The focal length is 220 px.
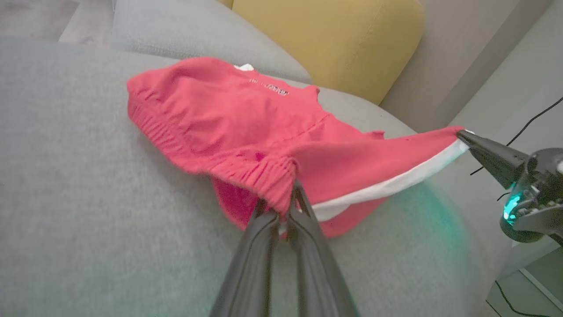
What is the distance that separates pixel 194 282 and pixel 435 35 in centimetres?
98.2

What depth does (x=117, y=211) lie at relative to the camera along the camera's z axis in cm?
12.2

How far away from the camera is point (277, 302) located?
0.406 ft

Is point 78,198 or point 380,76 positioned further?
point 380,76

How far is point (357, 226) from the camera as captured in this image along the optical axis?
0.645ft

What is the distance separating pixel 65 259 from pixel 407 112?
3.176 feet

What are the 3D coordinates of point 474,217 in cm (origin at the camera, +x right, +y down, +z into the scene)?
(30.0, 7.6, 32.4)

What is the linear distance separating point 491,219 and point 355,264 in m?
0.353

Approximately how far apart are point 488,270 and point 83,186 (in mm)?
403

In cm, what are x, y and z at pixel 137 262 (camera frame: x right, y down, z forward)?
(-7.5, 4.9, 11.0)

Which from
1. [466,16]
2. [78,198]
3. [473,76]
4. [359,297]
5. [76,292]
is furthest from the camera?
[473,76]

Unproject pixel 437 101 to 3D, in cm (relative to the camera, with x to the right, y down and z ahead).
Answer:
(54.9, -23.6, 74.3)

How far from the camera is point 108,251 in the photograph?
10.8 centimetres

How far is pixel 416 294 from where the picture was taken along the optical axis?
0.579 ft

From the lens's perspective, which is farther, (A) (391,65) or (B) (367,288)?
(A) (391,65)

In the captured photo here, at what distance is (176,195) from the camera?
14.4 centimetres

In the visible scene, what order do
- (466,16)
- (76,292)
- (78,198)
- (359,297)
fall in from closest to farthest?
(76,292) → (78,198) → (359,297) → (466,16)

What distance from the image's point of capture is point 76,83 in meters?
0.189

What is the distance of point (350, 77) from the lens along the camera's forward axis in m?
0.730

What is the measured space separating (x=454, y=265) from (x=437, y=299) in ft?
0.211

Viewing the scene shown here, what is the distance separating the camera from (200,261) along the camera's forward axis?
0.403ft

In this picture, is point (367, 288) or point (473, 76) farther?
point (473, 76)

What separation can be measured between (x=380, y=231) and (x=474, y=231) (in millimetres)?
199
